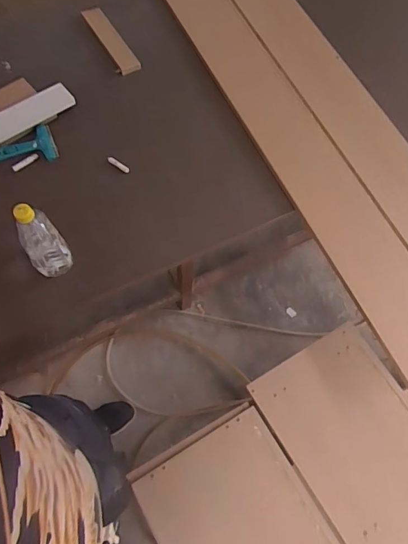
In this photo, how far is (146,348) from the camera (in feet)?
4.766

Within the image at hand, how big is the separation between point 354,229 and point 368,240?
5.6 cm

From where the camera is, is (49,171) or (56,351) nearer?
(49,171)

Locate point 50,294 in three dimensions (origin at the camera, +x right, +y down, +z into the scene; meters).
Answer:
(-0.322, 0.048, 0.922)

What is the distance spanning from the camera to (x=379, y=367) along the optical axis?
112.4 cm

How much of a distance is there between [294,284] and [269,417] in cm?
62.0

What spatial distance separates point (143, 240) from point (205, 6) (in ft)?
2.998

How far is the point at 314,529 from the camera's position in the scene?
3.106 ft

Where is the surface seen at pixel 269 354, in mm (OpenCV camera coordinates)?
(223, 285, 1467)

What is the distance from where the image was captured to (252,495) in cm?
98.1

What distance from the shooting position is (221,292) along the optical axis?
1563mm

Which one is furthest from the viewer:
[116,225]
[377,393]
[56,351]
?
[56,351]

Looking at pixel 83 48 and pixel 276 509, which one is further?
pixel 83 48

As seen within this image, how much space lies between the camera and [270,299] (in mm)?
1559

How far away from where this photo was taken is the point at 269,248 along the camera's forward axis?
146.7 centimetres

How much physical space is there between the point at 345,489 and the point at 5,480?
0.894 metres

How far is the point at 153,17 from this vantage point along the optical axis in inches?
49.54

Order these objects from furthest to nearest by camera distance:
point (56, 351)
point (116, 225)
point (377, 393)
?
point (56, 351), point (377, 393), point (116, 225)

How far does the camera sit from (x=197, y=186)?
99.4 centimetres

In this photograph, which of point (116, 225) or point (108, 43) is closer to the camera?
point (116, 225)

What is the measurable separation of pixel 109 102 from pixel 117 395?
0.870 m

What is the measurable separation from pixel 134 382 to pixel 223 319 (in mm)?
369

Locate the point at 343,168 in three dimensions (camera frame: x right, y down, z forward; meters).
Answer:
(0.430, -0.316, 1.338)
